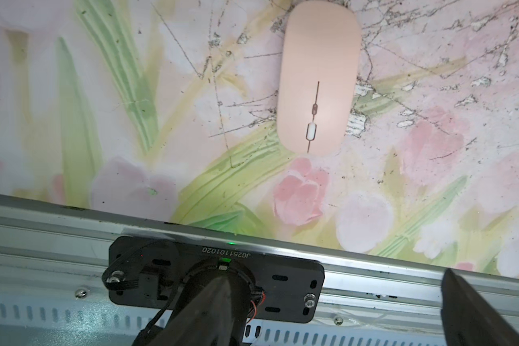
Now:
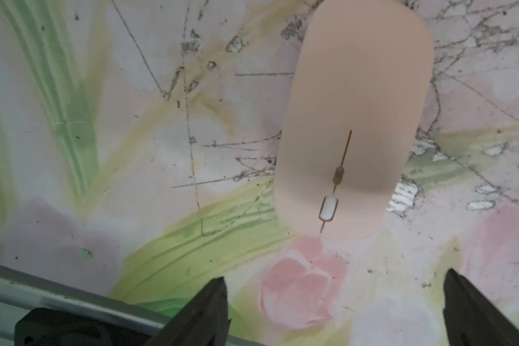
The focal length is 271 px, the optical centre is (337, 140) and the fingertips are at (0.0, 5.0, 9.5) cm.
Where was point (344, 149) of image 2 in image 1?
[316, 93]
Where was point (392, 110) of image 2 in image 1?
[341, 67]
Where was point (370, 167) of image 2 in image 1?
[332, 102]
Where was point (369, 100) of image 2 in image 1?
[327, 63]
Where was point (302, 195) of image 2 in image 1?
[294, 128]
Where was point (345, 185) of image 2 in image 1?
[319, 115]
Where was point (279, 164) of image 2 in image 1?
[277, 112]
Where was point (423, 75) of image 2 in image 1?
[355, 46]
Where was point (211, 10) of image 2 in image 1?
[225, 19]
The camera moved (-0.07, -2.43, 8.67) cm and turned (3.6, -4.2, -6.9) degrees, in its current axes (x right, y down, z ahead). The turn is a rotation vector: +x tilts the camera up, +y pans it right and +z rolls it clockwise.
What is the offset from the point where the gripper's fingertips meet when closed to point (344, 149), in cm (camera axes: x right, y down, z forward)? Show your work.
Match in image 1: (316, 93)
Lens distortion: small, but non-square pixels can throw off triangulation
Depth by eye ~ 11.3 cm
Right of the camera = (x - centre x) * depth / focal length = (344 - 337) * 11.3 / 271 = 0.3 cm
Down from the camera = (y - centre y) * depth / focal length = (149 - 140) * 11.3 / 271 = 0.4 cm
From the fingertips = (right, down, depth) - fingertips = (0.3, 0.4, 11.3) - (0.0, 5.0, 9.5) = (0.3, -4.6, 1.8) cm
Is that point where the fingertips would close? no
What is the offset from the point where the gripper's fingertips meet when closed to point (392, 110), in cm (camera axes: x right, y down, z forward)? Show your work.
Match in image 1: (341, 67)
Lens distortion: small
With the camera's turn undone = (341, 67) rotated by (-3.6, 4.2, 6.9) degrees = (368, 87)
Shift in x = 368 - 392 = -24 px
Pixels from centre = 368 - 337 = 31 px
Depth = (focal length * move right - pixels from centre * move ahead) / shift = (271 * (-0.07) - 31 * 8.67) / (-24) = (-18.97 - 268.77) / (-24) = -287.74 / (-24) = 12.0 cm
Right of the camera = (x - centre x) * depth / focal length = (392 - 337) * 12.0 / 271 = 2.4 cm
Down from the camera = (y - centre y) * depth / focal length = (110 - 140) * 12.0 / 271 = -1.3 cm
From the fingertips = (right, down, depth) - fingertips = (2.4, -1.3, 12.0) - (0.0, 5.0, 9.5) = (2.4, -6.3, 2.5) cm
Is that point where the fingertips would close? no
